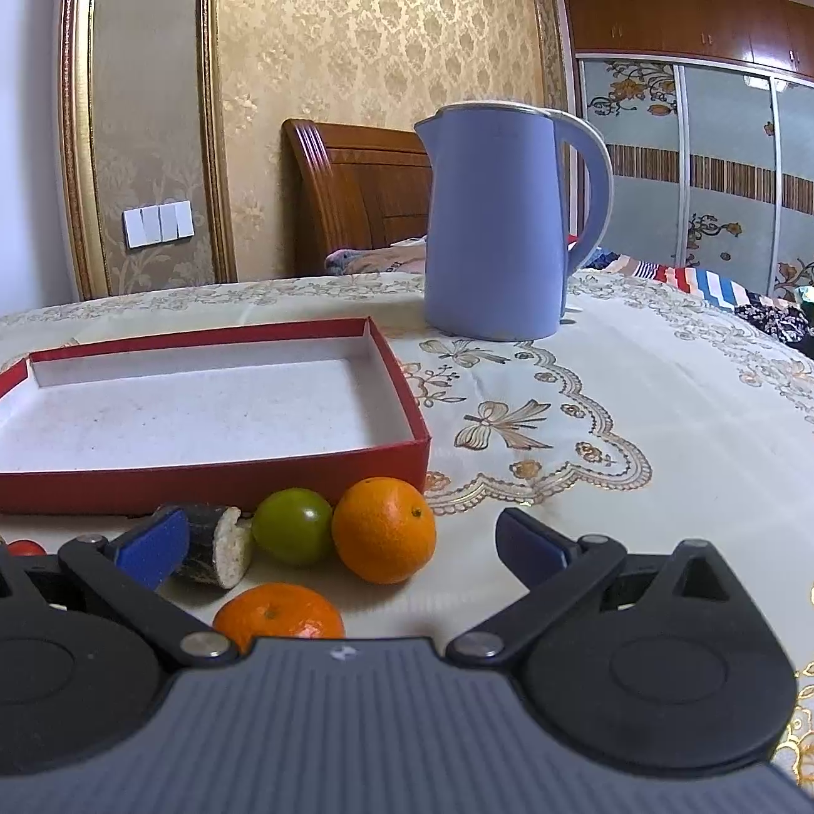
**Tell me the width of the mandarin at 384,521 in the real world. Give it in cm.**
Around 3.9 centimeters, I'd say.

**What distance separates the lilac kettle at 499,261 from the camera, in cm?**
It's 40.3 centimeters away.

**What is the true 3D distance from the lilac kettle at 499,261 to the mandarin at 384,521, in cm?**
Close to 32.0 centimeters.

